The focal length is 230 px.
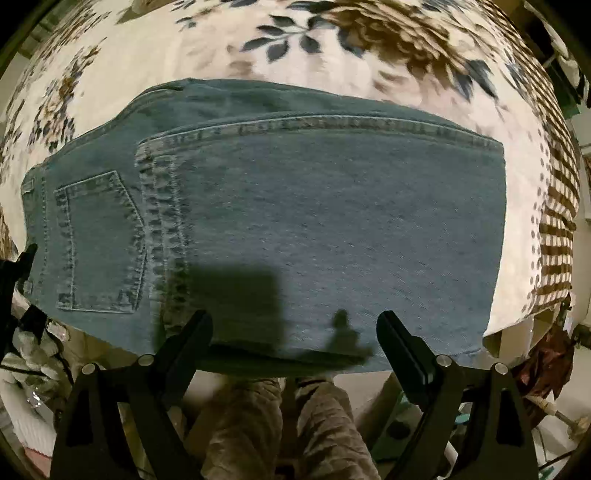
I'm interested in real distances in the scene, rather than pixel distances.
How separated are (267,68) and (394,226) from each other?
0.590 ft

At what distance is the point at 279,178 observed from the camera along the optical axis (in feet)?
0.506

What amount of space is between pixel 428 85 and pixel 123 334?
410mm

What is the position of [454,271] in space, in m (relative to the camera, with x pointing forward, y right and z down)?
(0.158, 0.137, 0.017)

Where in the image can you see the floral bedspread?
(185, 48)

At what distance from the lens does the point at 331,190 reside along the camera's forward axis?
15.4 cm

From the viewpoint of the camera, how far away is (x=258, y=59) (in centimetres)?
15.4

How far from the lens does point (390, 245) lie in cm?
15.8

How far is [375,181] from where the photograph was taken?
151 mm

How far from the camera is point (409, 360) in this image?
73 mm

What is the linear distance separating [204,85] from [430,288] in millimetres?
263

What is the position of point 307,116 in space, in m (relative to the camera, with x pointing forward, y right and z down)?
(0.144, 0.010, -0.098)

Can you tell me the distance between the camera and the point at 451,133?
0.451ft

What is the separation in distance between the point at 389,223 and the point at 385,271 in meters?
0.036

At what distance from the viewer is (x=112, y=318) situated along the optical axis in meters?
0.179
